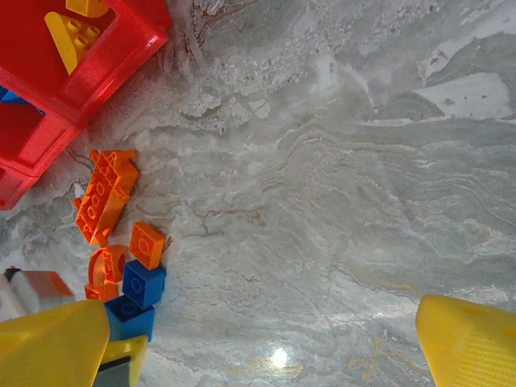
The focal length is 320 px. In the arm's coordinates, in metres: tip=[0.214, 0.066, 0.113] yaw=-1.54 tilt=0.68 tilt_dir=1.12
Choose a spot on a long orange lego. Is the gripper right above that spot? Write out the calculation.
Long orange lego: pixel (115, 175)
Where the gripper would land: (366, 234)
Gap right in the picture ≈ -0.206 m
Gap up in the picture ≈ 0.028 m
Picture right, in the arm's axes = (cos(yaw), sin(yaw)) = (cos(-1.54), sin(-1.54)) = (0.031, -1.000)
Picture up, in the arm's axes = (-sin(yaw), cos(yaw)) = (1.000, 0.031)
Move = gap right * picture right + gap up * picture up = -0.206 * (0.031, -1.000) + 0.028 * (1.000, 0.031) = (0.022, 0.207) m
Goal = tip + move = (0.214, 0.066) + (0.022, 0.207) = (0.236, 0.273) m
Distance to move = sqrt(0.022^2 + 0.207^2) = 0.208 m
Lined up (within 0.02 m)? 0.208 >= 0.02, so no
